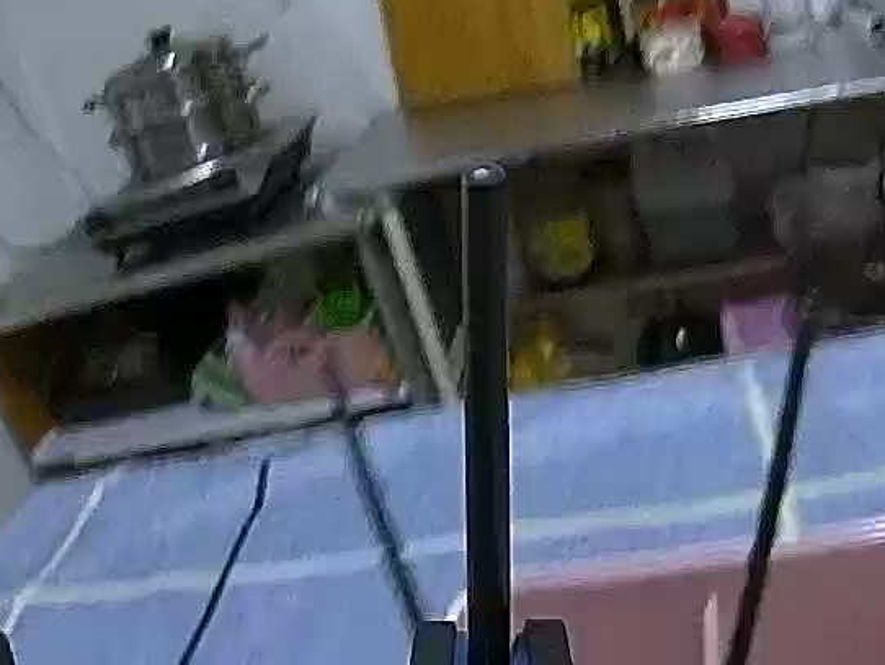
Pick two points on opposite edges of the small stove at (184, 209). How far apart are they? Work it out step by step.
Real size: about 34.4 cm
Edges: (100, 248), (307, 154)
Size in the image = sqrt((307 - 100)^2 + (248 - 154)^2) = 227 px
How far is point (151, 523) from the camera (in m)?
0.677
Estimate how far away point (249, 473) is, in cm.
70.3
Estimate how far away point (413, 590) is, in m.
0.535
